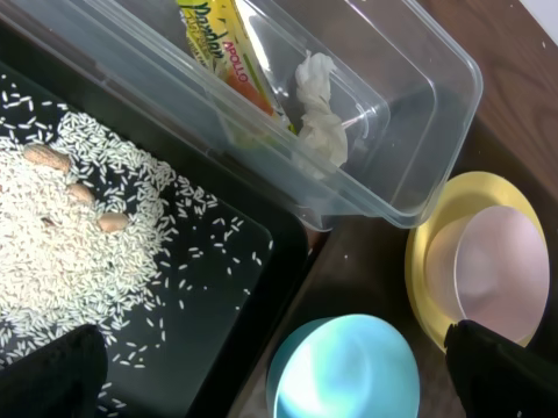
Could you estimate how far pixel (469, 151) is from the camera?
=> 393 mm.
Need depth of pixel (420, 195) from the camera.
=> 240 mm.
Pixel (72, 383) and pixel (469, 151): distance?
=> 408 mm.
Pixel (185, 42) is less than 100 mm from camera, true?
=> No.
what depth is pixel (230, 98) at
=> 192 mm.
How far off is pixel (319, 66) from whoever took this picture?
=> 303 mm.
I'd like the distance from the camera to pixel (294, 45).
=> 321 mm.
